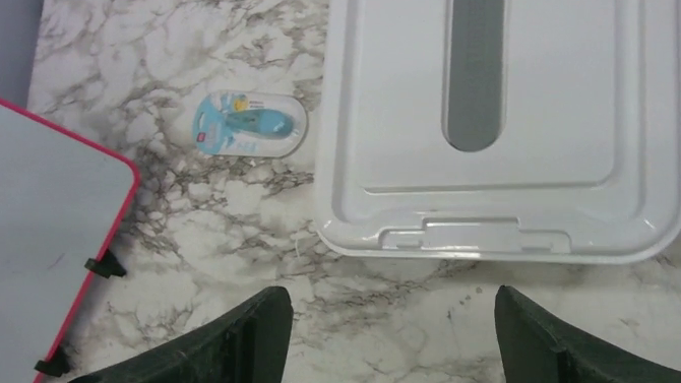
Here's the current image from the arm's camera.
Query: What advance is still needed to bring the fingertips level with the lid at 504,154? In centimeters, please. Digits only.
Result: 11.0
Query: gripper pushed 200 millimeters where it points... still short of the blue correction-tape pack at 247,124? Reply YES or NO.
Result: YES
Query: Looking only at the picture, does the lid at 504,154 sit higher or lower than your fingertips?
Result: higher
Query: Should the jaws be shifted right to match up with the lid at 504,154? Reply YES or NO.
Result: YES
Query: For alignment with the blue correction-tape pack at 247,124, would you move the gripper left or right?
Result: left
